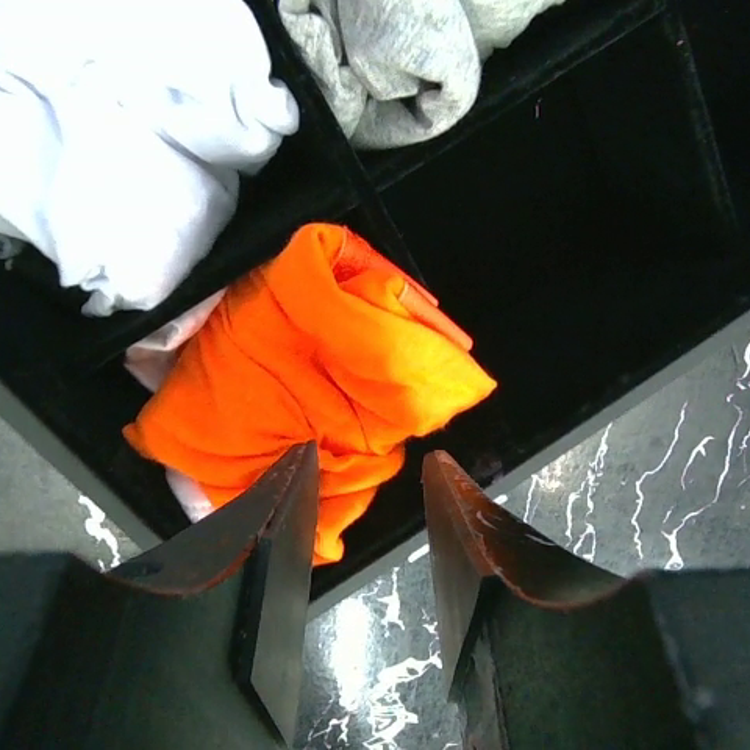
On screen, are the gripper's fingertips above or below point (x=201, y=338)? In the image, the gripper's fingertips are below point (x=201, y=338).
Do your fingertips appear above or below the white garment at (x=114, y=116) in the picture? In the picture, the fingertips are below the white garment at (x=114, y=116).
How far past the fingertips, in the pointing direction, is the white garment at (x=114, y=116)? Approximately 1.8 inches.
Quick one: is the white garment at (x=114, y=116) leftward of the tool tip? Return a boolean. True
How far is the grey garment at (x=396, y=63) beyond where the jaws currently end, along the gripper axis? Close to 1.8 inches.
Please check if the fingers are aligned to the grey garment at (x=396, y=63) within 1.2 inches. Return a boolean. False
